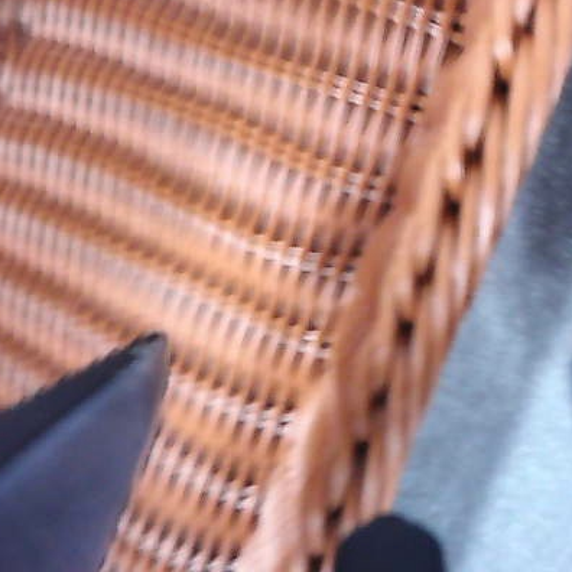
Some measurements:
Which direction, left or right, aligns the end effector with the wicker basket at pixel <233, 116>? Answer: left
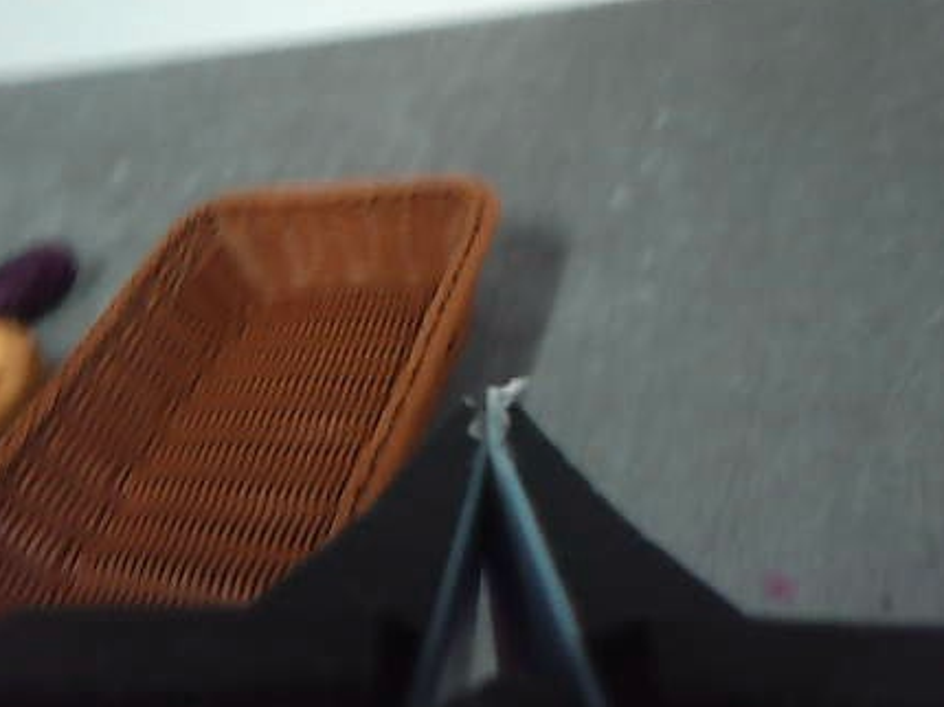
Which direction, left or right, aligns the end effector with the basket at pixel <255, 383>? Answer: left
